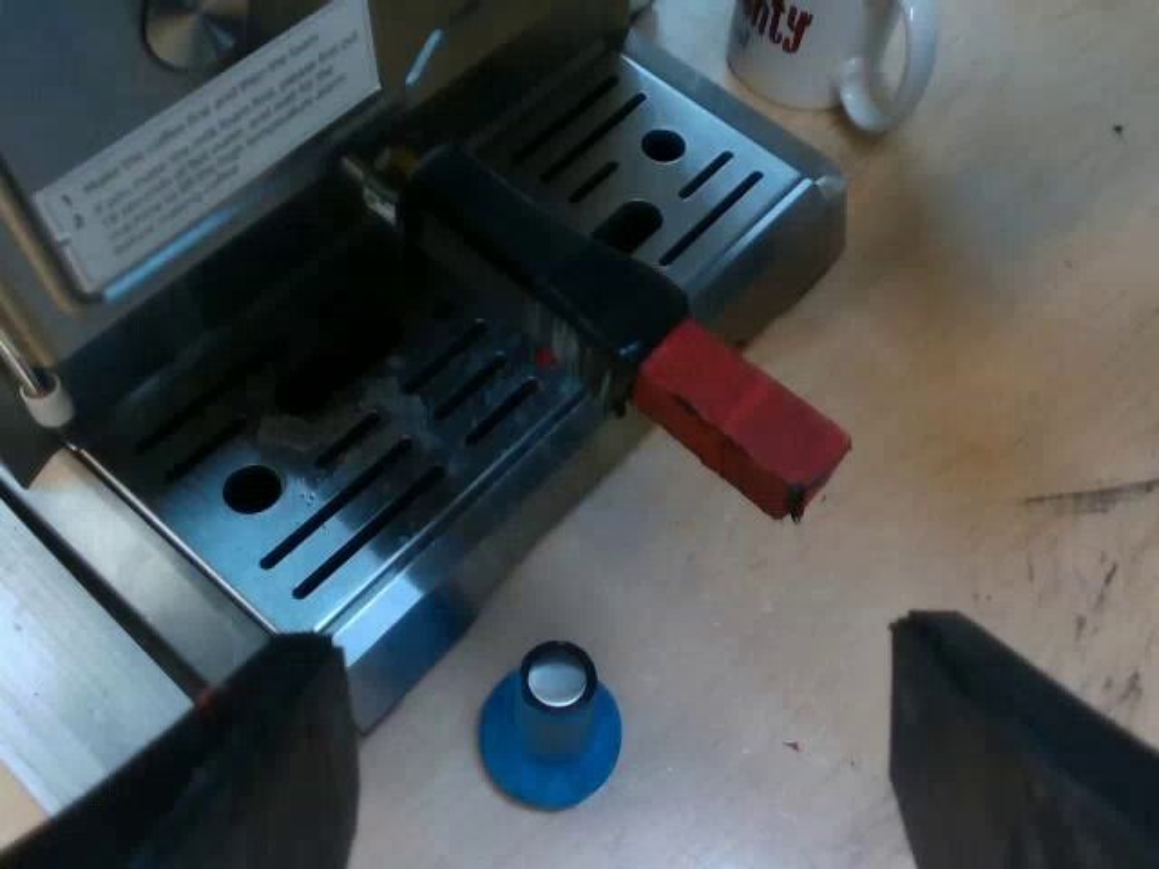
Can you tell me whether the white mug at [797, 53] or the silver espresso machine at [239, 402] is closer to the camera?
It looks like the silver espresso machine is nearer.
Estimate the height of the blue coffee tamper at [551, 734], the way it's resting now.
It stands 7.0 centimetres high.
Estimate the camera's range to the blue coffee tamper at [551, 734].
Its depth is about 34.6 centimetres.
